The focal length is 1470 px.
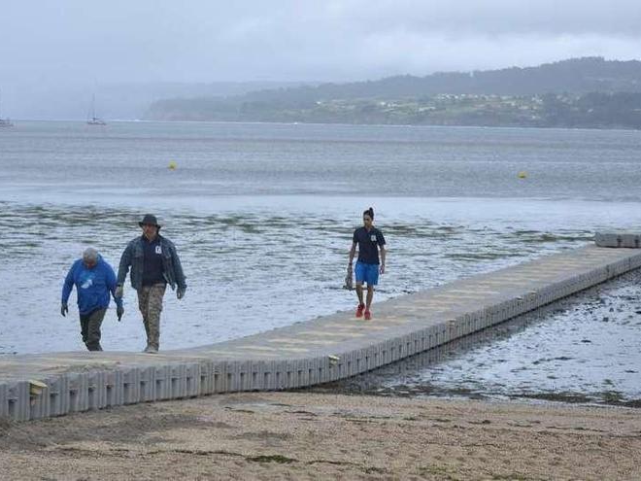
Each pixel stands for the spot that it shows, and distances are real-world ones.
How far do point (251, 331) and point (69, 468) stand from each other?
1461 cm

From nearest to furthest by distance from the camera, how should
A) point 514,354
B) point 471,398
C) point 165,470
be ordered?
point 165,470 → point 471,398 → point 514,354

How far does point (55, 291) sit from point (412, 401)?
1573cm

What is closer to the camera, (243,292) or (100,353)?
(100,353)

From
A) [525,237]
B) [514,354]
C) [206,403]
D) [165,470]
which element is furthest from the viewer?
[525,237]

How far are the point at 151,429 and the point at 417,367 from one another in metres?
8.17

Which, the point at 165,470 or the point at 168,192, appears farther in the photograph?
the point at 168,192

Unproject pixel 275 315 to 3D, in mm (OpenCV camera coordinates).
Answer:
(-888, 1470, 28934)

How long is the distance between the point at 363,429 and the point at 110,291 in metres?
5.27

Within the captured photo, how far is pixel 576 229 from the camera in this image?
56.6 metres

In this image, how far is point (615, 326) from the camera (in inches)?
1079

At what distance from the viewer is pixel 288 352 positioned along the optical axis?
20.2m

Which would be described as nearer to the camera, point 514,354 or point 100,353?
point 100,353

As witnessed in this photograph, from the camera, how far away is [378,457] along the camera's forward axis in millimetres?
13049

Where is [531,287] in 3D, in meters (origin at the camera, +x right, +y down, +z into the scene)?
(4.30, 0.95, 30.00)

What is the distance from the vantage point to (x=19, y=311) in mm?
29004

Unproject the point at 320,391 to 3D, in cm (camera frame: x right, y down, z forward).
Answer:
(-1, 194, 1898)

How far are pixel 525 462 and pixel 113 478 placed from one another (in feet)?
12.5

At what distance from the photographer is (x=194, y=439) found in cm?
1360

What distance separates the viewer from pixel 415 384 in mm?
20413

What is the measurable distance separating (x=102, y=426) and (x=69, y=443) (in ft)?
3.32

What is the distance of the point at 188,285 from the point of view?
33893 millimetres

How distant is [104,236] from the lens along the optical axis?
46937mm
